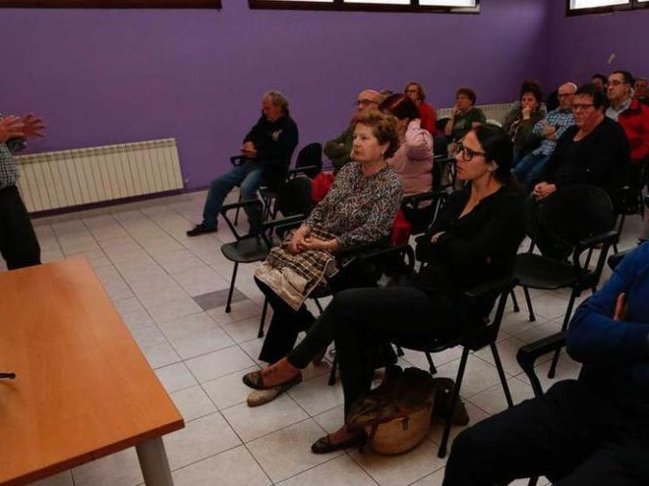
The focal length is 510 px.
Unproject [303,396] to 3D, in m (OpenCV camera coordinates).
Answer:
(-0.10, 0.70, 2.36)

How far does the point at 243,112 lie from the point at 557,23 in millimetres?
5066

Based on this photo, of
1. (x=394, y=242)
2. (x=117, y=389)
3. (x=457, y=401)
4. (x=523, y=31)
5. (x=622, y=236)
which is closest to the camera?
(x=117, y=389)

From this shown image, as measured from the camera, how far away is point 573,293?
2474mm

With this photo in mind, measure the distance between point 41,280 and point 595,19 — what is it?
775 cm

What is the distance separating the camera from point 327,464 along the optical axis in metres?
1.96

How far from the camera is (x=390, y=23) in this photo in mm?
6527

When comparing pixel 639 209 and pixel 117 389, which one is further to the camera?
pixel 639 209

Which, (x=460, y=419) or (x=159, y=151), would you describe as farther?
(x=159, y=151)

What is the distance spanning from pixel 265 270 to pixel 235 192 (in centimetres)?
382

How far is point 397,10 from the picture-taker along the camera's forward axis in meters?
6.53

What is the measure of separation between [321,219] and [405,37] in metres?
4.82

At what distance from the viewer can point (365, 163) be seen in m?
2.57

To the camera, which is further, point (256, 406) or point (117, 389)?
point (256, 406)

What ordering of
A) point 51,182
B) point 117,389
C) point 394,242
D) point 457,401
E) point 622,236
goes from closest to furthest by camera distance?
point 117,389, point 457,401, point 394,242, point 622,236, point 51,182

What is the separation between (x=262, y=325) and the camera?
9.49 feet

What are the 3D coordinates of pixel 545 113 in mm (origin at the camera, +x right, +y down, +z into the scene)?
(2026, -1191, 4707)

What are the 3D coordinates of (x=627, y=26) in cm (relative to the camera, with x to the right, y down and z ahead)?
(400, -287, 676)

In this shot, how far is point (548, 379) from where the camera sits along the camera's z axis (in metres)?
2.40

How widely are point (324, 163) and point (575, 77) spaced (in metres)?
4.07

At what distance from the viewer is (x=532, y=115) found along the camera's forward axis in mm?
4770

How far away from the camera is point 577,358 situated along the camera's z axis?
1441 millimetres

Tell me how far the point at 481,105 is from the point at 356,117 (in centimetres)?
542
